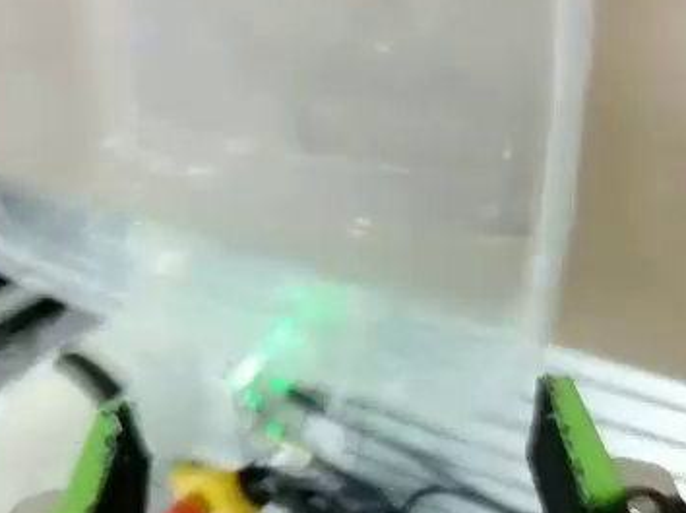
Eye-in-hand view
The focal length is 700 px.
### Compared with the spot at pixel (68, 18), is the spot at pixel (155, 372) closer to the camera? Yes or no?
no

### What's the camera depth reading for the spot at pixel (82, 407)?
Its depth is about 45.0 centimetres.

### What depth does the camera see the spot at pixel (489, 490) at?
54.4 centimetres, roughly.

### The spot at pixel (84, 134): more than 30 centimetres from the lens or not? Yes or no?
yes

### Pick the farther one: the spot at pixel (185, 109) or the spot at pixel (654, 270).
I think the spot at pixel (185, 109).

